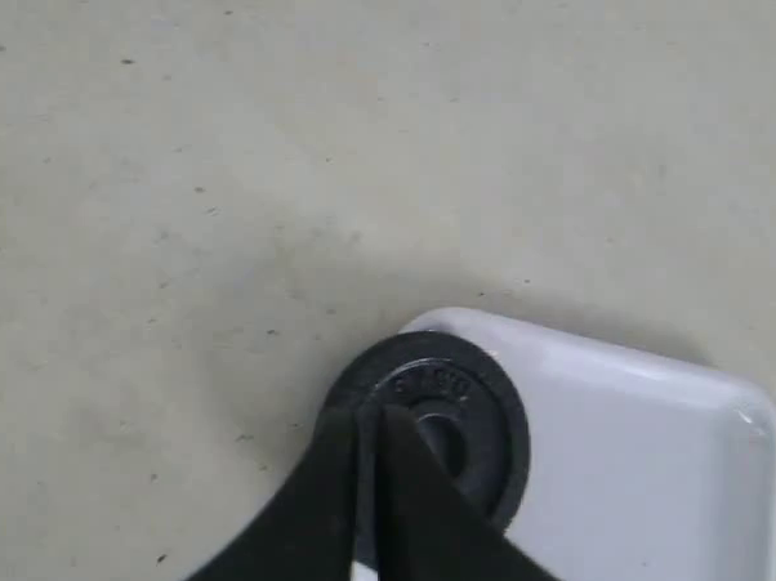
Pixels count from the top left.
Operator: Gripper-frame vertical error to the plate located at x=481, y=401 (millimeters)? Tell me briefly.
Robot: Shift 62 millimeters down.
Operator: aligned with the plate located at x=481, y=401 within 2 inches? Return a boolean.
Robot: false
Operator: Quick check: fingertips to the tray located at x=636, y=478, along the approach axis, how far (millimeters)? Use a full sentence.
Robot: Along where the gripper points, the separation between its tips and the tray located at x=636, y=478 is 137 millimeters.
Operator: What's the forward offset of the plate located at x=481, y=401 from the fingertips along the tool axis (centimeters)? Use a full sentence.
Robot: The along-axis distance from the fingertips to the plate located at x=481, y=401 works out to 12.0 centimeters.
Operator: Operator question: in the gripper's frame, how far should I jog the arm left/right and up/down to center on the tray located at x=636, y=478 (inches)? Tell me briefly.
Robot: Move the gripper 4.7 inches right and 4.4 inches down.
